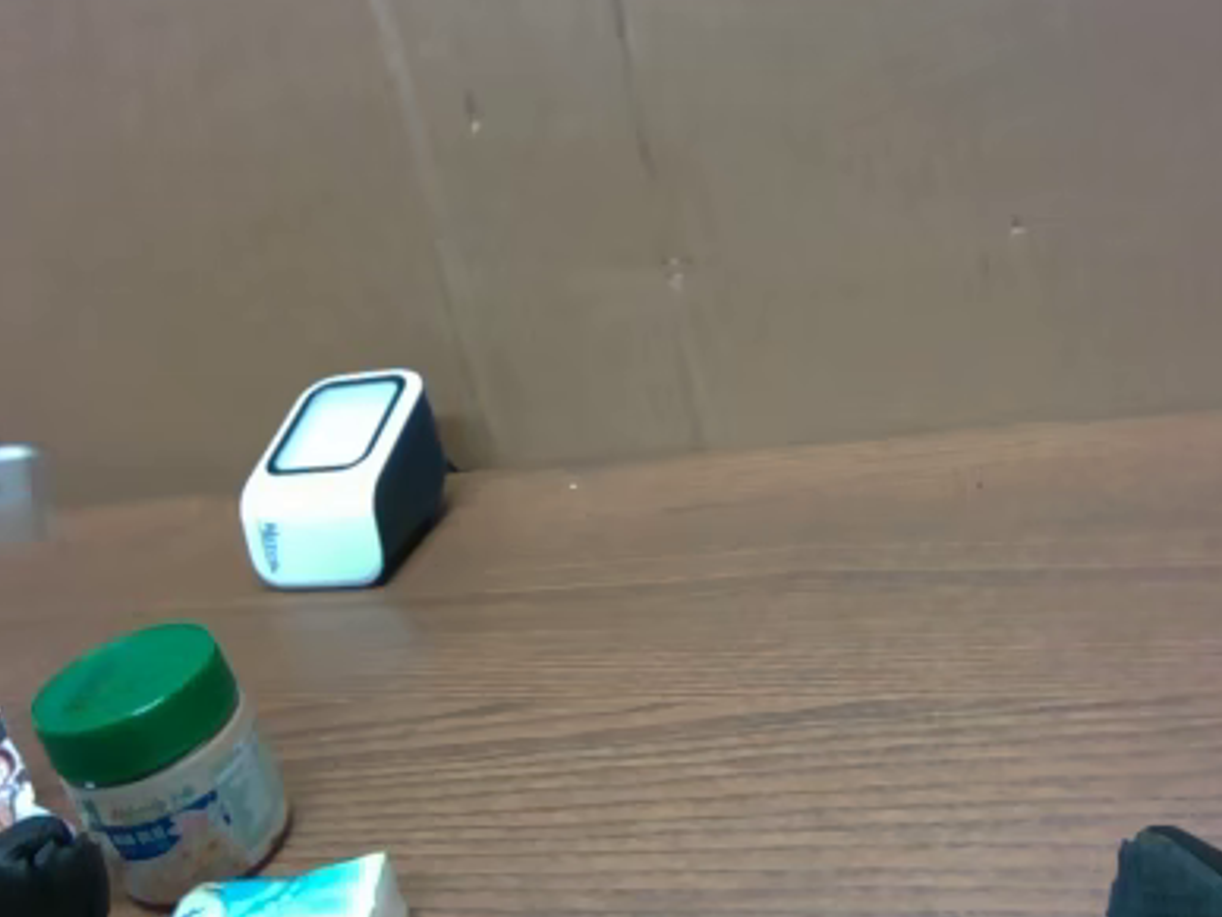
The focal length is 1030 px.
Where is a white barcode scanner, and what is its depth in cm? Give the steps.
Pixel: (344, 486)
Opposite edges: (244, 496), (444, 467)
Size in the image = √((444 - 244)² + (496 - 467)²) = 202 px
Actual size ≈ 11.7 cm
Distance from the camera = focal length · actual size / size in the image = 1030 · 11.7 / 202 = 59.7 cm
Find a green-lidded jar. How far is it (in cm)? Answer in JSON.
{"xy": [165, 761], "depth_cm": 34.9}
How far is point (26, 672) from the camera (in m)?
0.57
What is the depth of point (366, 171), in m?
0.64
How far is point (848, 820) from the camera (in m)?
0.35
